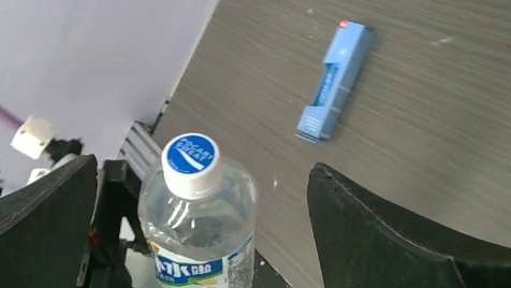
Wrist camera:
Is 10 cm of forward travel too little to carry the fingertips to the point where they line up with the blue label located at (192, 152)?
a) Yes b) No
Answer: b
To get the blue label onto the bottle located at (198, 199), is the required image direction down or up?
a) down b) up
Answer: a
